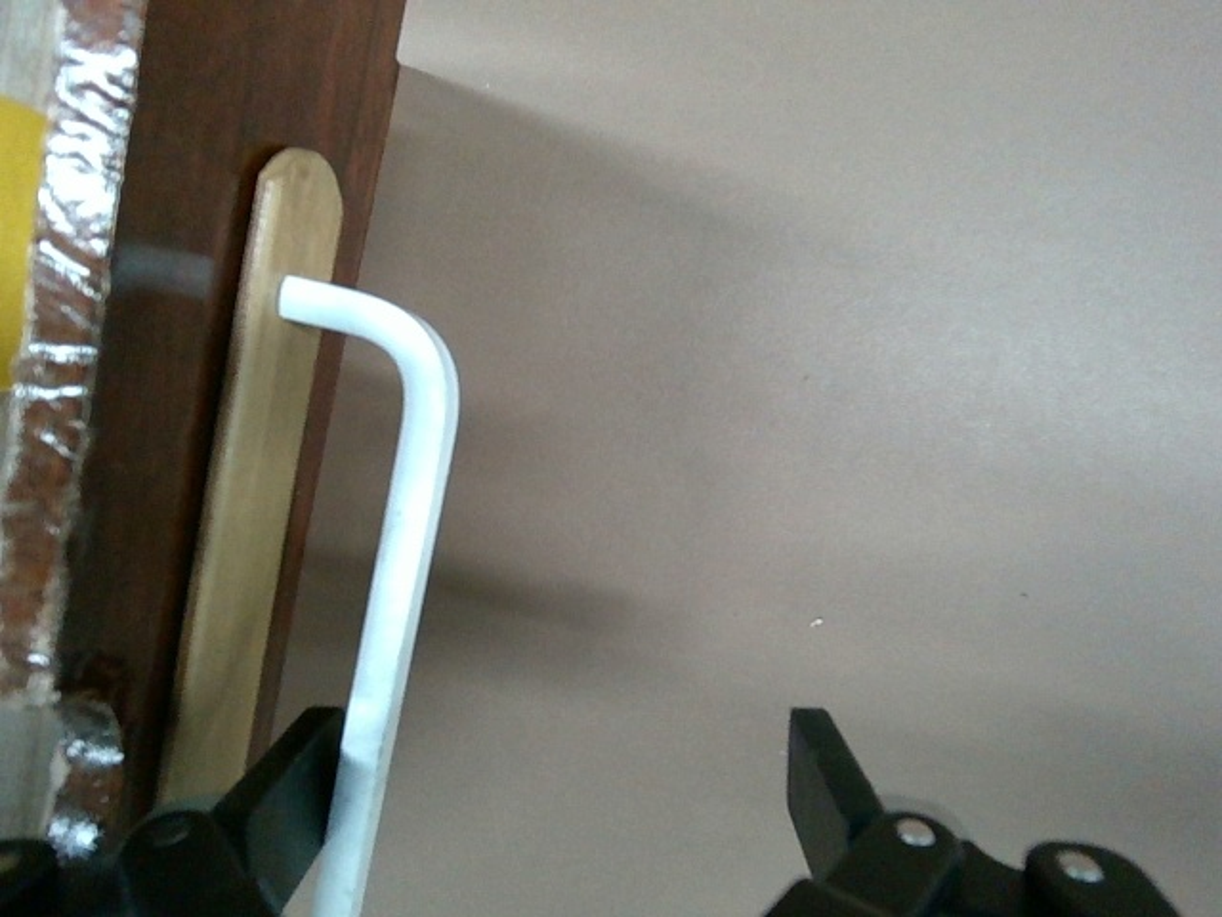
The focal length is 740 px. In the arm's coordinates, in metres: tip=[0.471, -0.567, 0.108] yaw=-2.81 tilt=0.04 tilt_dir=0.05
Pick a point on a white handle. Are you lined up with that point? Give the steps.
White handle: at (316, 304)
Going straight down, the gripper lands at: (602, 606)
Error right in the image: about -0.041 m
Error up in the image: about 0.095 m
Image right, in the arm's axes = (cos(yaw), sin(yaw)) = (cos(-2.81), sin(-2.81)) = (-0.946, -0.326)
Image up, in the arm's axes = (-sin(yaw), cos(yaw)) = (0.326, -0.946)
Move = error right * image right + error up * image up = -0.041 * (-0.946, -0.326) + 0.095 * (0.326, -0.946) = (0.070, -0.077) m
New position = tip + move = (0.471, -0.567) + (0.070, -0.077) = (0.541, -0.644) m
Distance to move = sqrt(0.070^2 + (-0.077)^2) = 0.104 m
Lined up (within 0.02 m)? 0.104 >= 0.02, so no
